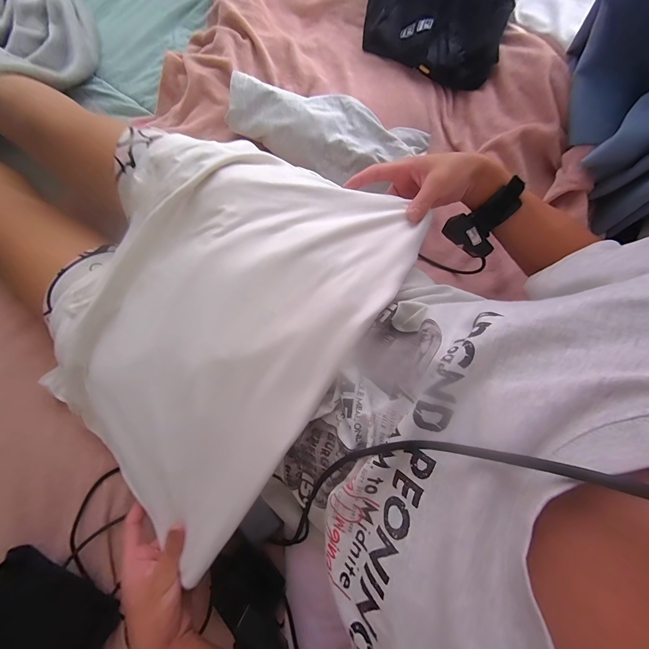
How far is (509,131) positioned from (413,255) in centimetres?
36.2

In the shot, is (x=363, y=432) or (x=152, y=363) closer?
(x=363, y=432)

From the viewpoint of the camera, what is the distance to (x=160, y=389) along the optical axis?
1.026 ft

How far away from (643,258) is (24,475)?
0.736 metres

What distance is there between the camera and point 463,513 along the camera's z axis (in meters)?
0.173

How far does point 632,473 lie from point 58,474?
0.598 meters

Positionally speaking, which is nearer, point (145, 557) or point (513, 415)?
point (513, 415)

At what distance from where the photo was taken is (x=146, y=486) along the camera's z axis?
0.333m

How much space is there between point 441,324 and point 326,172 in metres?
0.330

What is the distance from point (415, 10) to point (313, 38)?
190mm

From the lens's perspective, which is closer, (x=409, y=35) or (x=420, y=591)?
(x=420, y=591)

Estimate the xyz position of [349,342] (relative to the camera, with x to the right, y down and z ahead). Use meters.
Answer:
(0.024, 0.018, 0.296)

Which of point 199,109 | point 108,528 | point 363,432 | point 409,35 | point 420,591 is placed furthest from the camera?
point 409,35

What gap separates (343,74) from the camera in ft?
1.780

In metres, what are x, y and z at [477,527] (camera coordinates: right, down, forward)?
(0.082, 0.109, 0.162)

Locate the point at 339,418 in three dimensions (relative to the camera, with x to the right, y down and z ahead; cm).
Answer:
(1.4, 9.2, 29.3)

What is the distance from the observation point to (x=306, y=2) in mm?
569

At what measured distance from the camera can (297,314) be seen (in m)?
0.299

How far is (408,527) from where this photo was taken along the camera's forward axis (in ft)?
0.676

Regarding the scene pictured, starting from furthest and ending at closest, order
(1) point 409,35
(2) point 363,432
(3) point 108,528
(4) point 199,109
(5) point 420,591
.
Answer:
1. (1) point 409,35
2. (4) point 199,109
3. (3) point 108,528
4. (2) point 363,432
5. (5) point 420,591

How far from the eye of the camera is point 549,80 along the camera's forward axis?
0.499m

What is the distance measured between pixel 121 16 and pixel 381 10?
0.533 metres

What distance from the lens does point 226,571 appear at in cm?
36.8
